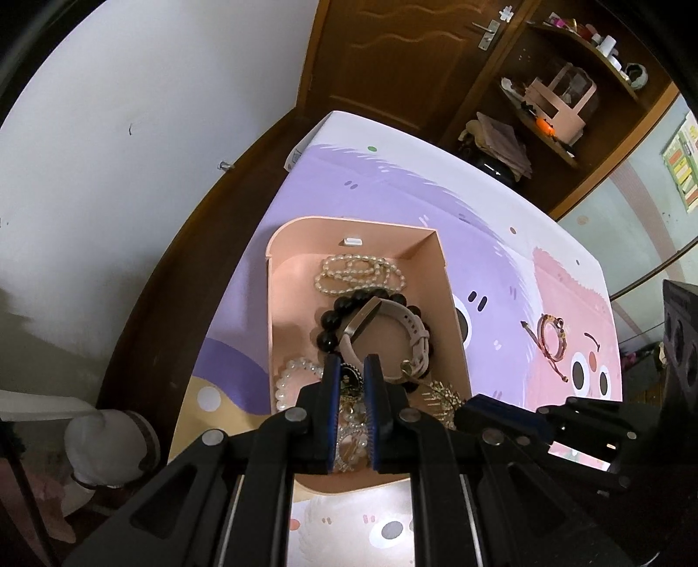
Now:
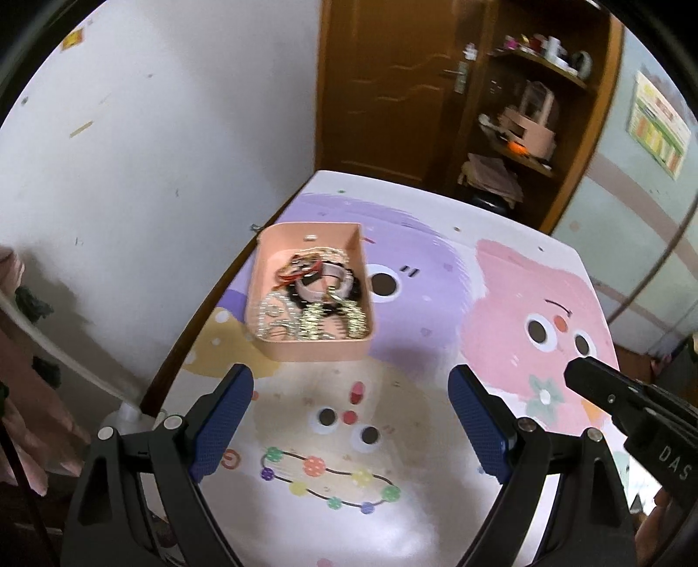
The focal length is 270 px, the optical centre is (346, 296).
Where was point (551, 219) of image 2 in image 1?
[563, 208]
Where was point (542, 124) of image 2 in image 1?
[576, 111]
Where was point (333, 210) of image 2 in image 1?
[367, 180]
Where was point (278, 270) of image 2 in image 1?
[295, 298]
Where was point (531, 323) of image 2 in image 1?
[575, 365]
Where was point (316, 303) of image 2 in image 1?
hidden
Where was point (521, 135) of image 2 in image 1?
[552, 116]
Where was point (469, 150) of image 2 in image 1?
[479, 109]
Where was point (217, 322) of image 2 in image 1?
[201, 408]
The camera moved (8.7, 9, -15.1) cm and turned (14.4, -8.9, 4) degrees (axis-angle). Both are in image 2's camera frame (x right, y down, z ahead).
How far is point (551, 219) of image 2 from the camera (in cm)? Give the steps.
Same point in image 1: (563, 208)
Lens distortion: too large to triangulate
Estimated depth ≈ 80.7 cm
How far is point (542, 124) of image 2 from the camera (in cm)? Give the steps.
Same point in image 1: (576, 111)
Lens distortion: too large to triangulate
Estimated depth ≈ 67.1 cm
